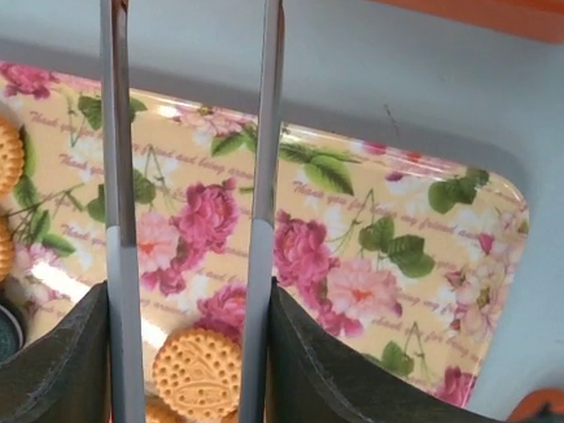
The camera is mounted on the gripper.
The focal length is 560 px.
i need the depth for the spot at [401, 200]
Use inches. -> 10.5 in
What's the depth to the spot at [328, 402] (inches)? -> 3.0 in
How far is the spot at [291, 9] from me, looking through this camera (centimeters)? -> 26.0 cm
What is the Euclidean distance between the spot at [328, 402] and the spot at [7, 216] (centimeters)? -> 24.9 cm
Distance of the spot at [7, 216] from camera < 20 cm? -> no
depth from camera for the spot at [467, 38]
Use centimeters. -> 26.0 cm
